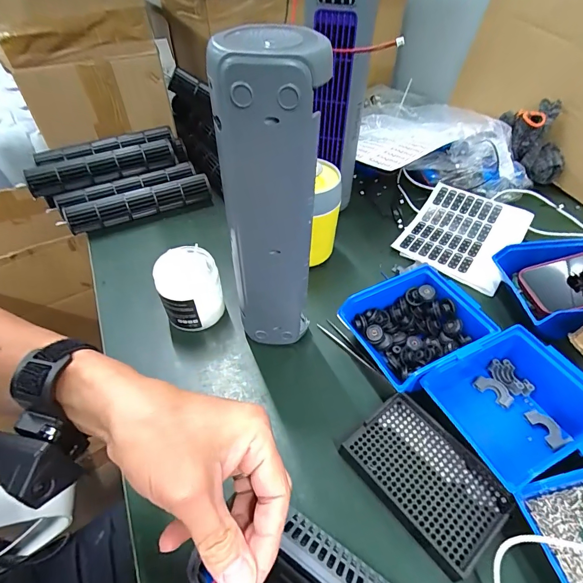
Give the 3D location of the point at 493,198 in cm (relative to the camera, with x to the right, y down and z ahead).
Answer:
(34.1, -15.7, 62.2)

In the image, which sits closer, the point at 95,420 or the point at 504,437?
the point at 95,420

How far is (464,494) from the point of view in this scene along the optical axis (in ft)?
1.089

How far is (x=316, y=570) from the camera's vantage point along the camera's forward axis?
0.245 meters

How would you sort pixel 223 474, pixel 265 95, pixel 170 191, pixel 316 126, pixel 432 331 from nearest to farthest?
pixel 223 474 < pixel 265 95 < pixel 316 126 < pixel 432 331 < pixel 170 191

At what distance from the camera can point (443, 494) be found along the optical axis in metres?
0.332

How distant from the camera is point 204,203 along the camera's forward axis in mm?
653

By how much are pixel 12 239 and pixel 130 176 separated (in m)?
0.772

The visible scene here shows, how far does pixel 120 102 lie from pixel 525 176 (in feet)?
2.494

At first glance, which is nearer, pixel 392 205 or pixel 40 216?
pixel 392 205

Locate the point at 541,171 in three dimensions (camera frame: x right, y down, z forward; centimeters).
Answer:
(45.3, -21.7, 66.8)

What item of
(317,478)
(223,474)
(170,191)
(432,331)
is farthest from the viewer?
(170,191)

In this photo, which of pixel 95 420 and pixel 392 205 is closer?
pixel 95 420

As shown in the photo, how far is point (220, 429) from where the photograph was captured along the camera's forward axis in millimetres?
219

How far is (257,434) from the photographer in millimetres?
229

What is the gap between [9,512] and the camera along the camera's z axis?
40.7 cm

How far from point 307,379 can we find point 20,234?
3.753ft

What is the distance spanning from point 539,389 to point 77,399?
0.434m

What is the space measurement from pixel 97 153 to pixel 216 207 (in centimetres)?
21.3

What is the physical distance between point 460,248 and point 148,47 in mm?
607

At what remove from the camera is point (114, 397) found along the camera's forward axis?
218mm

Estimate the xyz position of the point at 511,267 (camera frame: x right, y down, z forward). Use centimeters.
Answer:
(29.8, -3.3, 49.9)

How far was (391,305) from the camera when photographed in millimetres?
456
